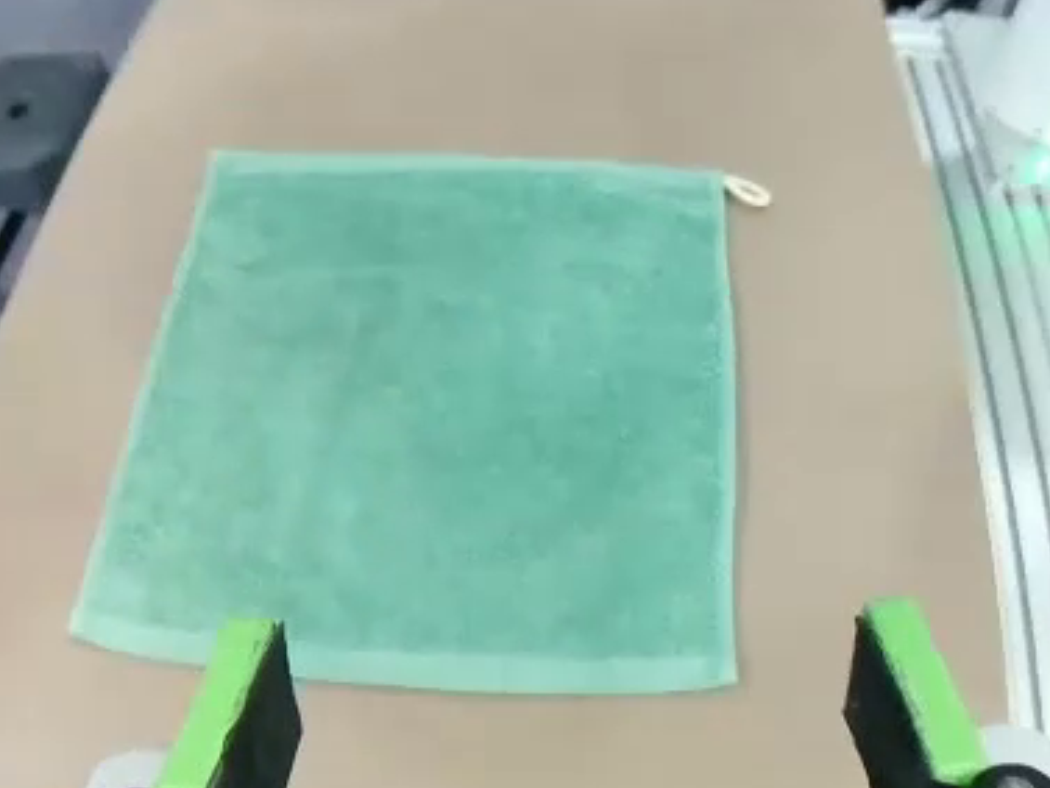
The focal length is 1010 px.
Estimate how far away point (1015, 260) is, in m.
0.785
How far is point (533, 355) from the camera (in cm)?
56.5
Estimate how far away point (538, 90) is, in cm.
69.0
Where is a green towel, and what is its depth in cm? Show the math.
Position in the image: (435, 435)
Endpoints: (138, 411), (733, 436)
Size in the image = √((733 − 138)² + (436 − 411)²) = 596 px
Actual size ≈ 33.5 cm
Depth = focal length × actual size / size in the image = 1010 × 33.5 / 596 = 56.8 cm
